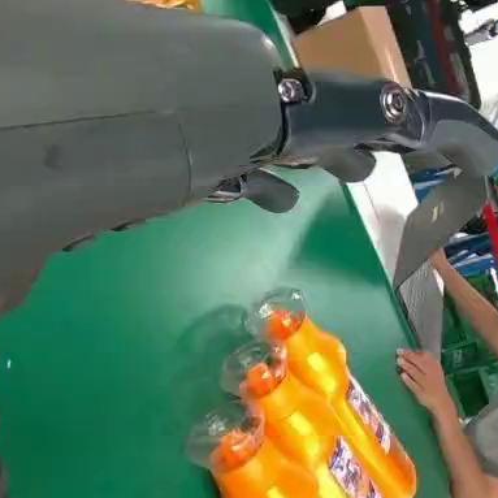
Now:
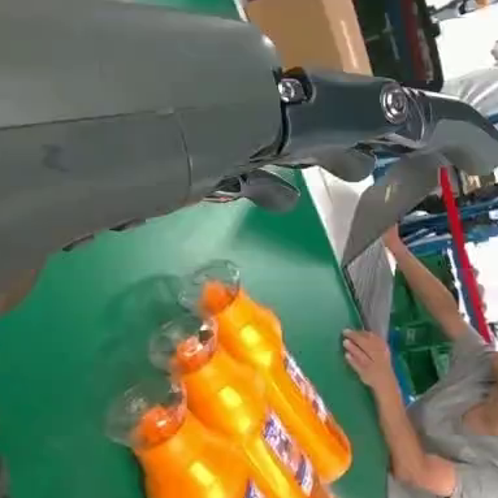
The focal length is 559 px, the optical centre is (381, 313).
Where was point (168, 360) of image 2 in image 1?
[238, 385]
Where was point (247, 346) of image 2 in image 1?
[314, 372]
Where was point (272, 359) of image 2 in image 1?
[338, 385]
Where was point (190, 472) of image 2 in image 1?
[266, 497]
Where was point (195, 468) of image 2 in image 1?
[271, 494]
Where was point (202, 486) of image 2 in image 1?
out of view
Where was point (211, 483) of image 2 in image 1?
out of view
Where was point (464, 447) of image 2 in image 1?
out of view
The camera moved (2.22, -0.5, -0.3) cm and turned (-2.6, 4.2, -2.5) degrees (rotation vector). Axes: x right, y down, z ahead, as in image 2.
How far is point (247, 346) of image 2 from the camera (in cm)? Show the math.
In image 1: (314, 372)
Lens distortion: small
With the camera's turn undone = (314, 372) rotated by (2.6, -4.2, 2.5) degrees = (270, 343)
Parallax in x = 270 - 247 = 23 px
Pixels from centre = 270 - 381 = -111 px
Depth = (focal length * move right - pixels from centre * move ahead) / parallax = (559 * 2.22 - (-111) * (-0.3)) / 23 = (1240.98 - 33.3) / 23 = 1207.68 / 23 = 52.5 cm
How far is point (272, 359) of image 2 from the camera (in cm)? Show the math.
In image 1: (338, 385)
Lens distortion: small
With the camera's turn undone = (338, 385) rotated by (2.6, -4.2, 2.5) degrees = (294, 357)
Parallax in x = 294 - 272 = 22 px
Pixels from centre = 294 - 381 = -87 px
Depth = (focal length * move right - pixels from centre * move ahead) / parallax = (559 * 2.22 - (-87) * (-0.3)) / 22 = (1240.98 - 26.1) / 22 = 1214.88 / 22 = 55.2 cm
